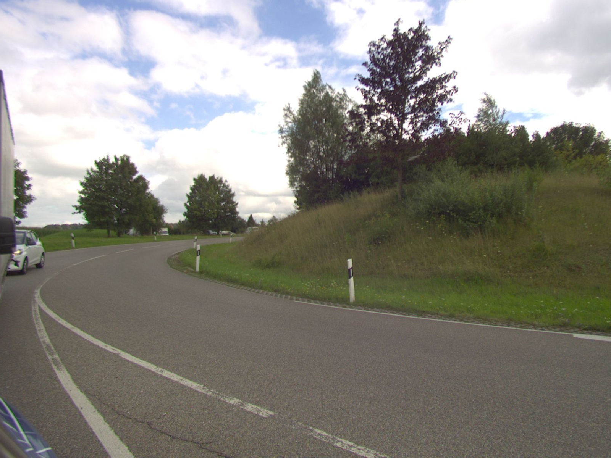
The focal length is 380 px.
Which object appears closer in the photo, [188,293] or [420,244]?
[188,293]

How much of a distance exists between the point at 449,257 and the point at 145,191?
158 ft

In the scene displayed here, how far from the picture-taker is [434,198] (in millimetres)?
14782

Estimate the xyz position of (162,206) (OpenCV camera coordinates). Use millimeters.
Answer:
(-24645, -3757, 66545)

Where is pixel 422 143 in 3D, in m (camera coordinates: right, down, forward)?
(4.89, -3.47, 15.84)

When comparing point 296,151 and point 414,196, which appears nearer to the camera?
point 414,196

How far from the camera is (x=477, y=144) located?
25634 mm

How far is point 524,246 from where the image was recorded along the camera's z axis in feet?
40.1

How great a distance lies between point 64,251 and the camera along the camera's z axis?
27296 mm

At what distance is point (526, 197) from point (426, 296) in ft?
21.0

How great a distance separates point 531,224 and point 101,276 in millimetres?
14987

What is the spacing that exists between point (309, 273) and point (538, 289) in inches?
308

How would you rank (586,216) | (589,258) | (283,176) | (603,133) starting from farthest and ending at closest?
(603,133), (283,176), (586,216), (589,258)

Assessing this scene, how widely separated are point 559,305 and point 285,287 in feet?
23.5

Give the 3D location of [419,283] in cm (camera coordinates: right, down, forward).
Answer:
(352, 165, 1173)

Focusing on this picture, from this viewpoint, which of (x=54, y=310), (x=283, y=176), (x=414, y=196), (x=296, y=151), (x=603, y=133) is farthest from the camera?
(x=603, y=133)

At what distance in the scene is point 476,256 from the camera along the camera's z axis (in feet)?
40.2

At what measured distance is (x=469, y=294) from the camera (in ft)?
33.8

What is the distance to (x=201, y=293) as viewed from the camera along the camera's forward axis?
10.2m

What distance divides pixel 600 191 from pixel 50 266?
22.7m

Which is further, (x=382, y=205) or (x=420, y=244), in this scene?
(x=382, y=205)

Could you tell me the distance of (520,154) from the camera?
24556 mm

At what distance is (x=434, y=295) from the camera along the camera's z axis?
10451 millimetres
